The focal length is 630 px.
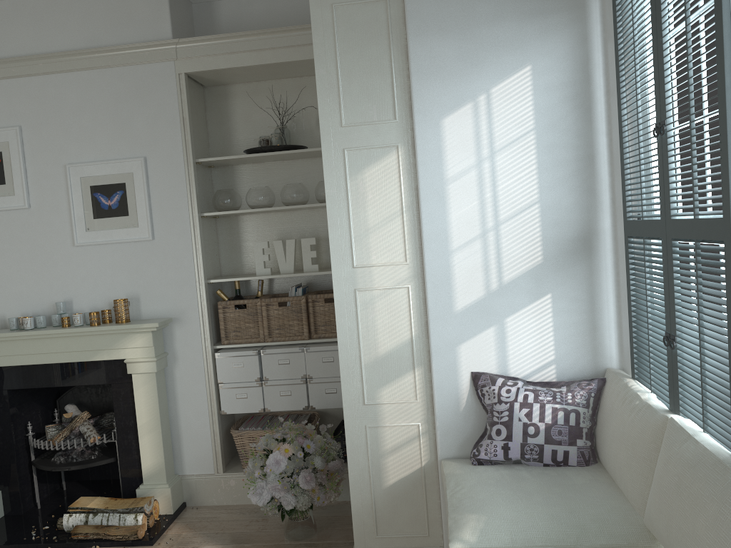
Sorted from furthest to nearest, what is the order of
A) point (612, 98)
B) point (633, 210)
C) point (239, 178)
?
1. point (239, 178)
2. point (612, 98)
3. point (633, 210)

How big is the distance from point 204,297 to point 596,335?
2.27 m

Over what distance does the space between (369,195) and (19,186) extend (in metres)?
2.43

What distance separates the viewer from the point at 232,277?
12.8 feet

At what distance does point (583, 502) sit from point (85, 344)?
291cm

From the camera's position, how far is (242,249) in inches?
164

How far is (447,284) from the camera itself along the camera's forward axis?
2.68m

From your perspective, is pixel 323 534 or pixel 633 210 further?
pixel 323 534

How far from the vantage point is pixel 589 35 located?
255cm

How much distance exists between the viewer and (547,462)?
247 cm

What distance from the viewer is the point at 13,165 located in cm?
387

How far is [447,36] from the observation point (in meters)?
2.61

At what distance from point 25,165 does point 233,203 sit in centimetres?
129

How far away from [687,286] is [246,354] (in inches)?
102

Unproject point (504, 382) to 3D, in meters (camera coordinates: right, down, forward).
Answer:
(0.58, 0.45, 2.62)

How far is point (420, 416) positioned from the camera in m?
2.77

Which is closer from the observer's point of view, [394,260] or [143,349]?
[394,260]

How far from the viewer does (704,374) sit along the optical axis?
1.80 meters

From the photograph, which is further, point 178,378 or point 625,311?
point 178,378

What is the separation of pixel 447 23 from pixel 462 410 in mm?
1625

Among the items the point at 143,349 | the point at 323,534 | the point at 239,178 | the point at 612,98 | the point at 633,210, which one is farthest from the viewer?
the point at 239,178

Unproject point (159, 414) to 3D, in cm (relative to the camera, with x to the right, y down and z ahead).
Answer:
(-122, 84, 375)

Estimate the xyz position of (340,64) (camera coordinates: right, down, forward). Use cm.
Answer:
(-10, -89, 269)
